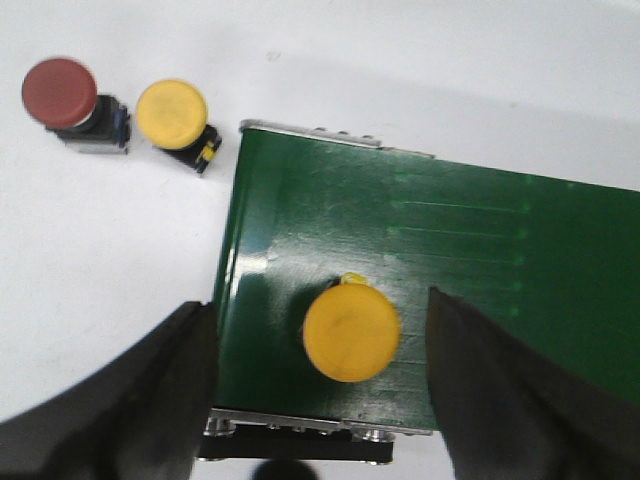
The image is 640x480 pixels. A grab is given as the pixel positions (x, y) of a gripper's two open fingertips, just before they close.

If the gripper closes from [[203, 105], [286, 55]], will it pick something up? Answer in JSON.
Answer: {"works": false, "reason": "finger_hits_object"}

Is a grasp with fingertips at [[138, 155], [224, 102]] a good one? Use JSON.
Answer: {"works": true}

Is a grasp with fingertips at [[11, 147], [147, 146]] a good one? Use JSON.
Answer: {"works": false, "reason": "blocked"}

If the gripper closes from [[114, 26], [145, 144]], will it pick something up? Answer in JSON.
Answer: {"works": false, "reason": "slips"}

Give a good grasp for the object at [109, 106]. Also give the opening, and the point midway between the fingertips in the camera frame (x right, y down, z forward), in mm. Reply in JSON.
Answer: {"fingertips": [[41, 148], [115, 71]], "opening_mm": 62, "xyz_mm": [-143, -64, 292]}

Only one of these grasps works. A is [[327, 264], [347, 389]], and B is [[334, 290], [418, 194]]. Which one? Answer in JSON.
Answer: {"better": "A", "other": "finger_hits_object"}

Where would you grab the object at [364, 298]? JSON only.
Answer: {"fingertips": [[303, 381], [383, 272]]}

